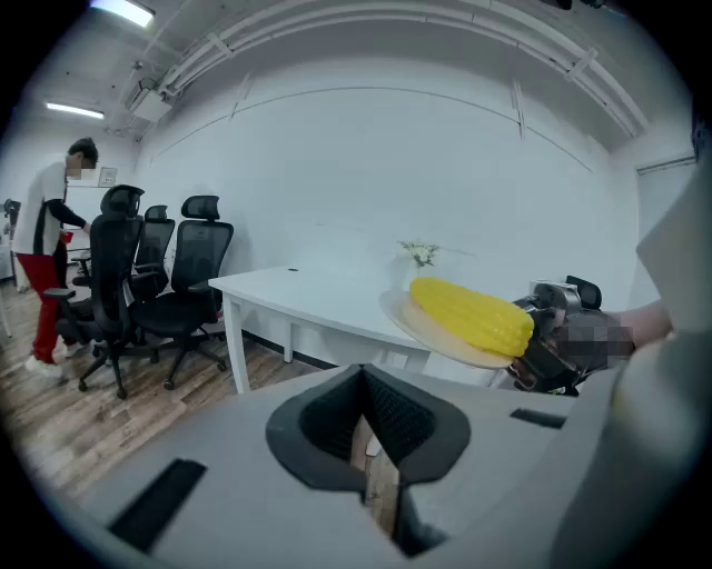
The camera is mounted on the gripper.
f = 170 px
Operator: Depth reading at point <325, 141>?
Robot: about 97.8cm
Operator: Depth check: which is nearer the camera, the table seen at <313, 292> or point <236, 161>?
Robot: the table seen at <313, 292>
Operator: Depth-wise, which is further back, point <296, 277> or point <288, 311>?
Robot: point <296, 277>
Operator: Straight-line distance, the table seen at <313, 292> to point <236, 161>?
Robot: about 152.6cm
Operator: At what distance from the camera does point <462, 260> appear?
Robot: about 96.8cm
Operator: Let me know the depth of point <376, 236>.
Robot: about 104.3cm
